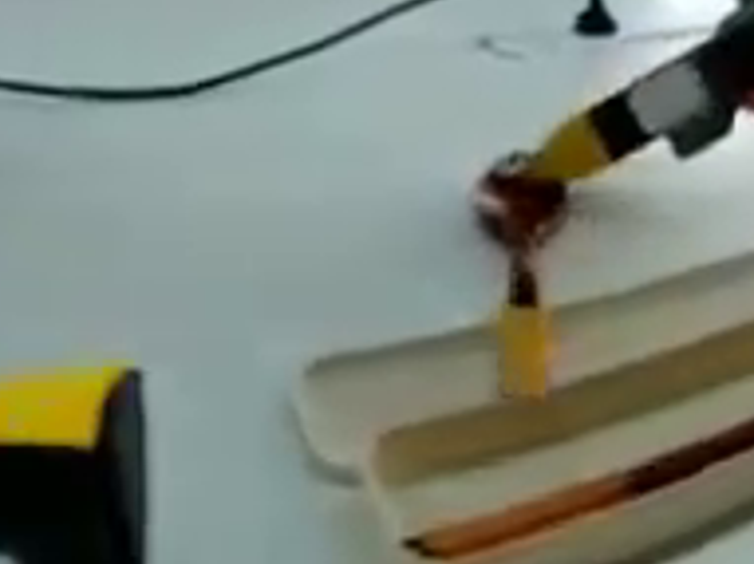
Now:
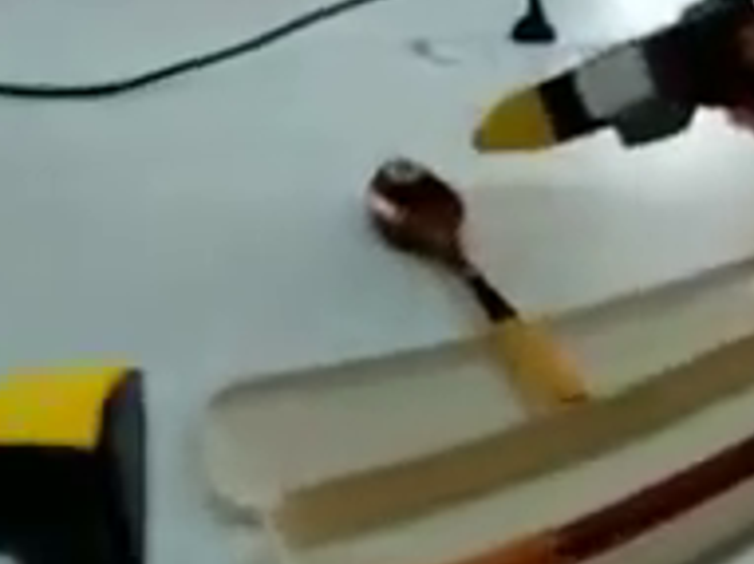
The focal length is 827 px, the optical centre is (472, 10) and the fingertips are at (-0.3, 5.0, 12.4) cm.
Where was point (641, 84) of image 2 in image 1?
[693, 96]
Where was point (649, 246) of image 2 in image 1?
[710, 227]
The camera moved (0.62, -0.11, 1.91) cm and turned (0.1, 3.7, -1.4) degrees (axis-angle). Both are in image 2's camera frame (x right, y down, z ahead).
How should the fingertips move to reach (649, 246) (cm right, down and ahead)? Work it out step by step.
Match in image 1: (710, 227)
Lens distortion: too large to triangulate
Estimated depth ≈ 32.8 cm
Right of the camera ≈ 7.3 cm
Down from the camera ≈ 9.8 cm
Offset = (right, down, depth) - fingertips = (7.3, 9.8, 32.8) - (-0.3, 5.0, 12.4) = (7.6, 4.8, 20.4) cm
Is that point where the fingertips would close? no
